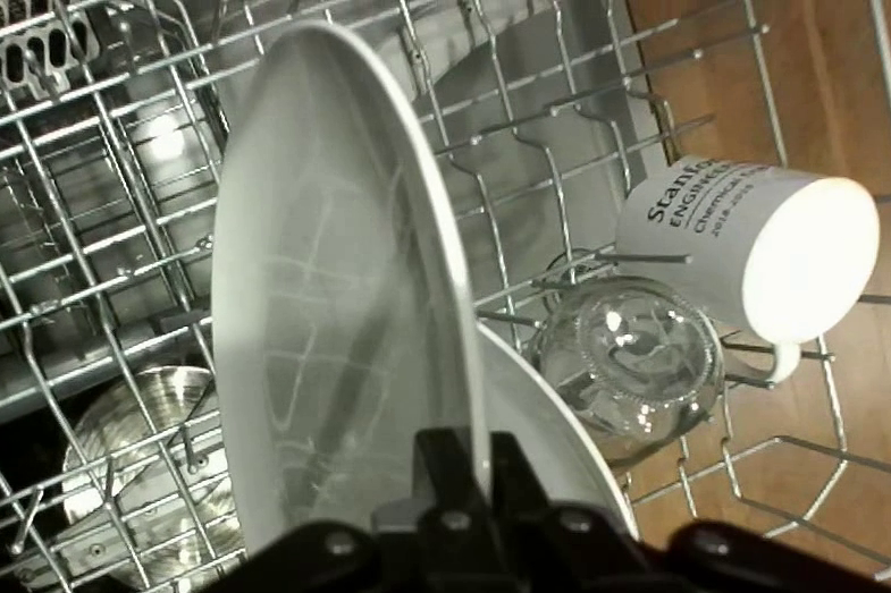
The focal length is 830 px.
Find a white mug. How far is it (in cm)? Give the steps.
Position in the image: (749, 234)
Endpoints: (675, 163), (839, 319)
Apparent size = sqrt((839 - 675)^2 + (319 - 163)^2) = 226 px
True size: about 11.4 cm
Depth = focal length * true size / apparent size = 830 * 11.4 / 226 = 41.9 cm
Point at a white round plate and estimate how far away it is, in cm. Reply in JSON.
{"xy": [345, 338], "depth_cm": 23.0}
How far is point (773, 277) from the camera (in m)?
0.39
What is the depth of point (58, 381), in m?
0.41
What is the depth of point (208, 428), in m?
0.47
